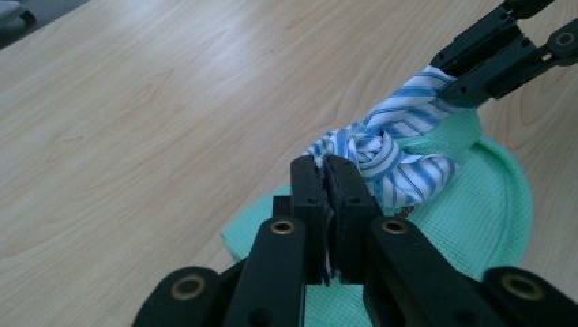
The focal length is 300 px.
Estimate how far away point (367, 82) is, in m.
0.253
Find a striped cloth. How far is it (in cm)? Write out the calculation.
Location: (406, 177)
Opposite edges: (374, 109), (431, 196)
Span in pixels = sqrt((431 - 374)^2 + (196 - 109)^2) = 104 px
Physical span: about 5.0 cm
Distance from the camera = focal length * physical span / span in pixels = 300 * 5.0 / 104 = 14.4 cm
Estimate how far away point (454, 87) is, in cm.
13.7
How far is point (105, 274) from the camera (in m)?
0.187
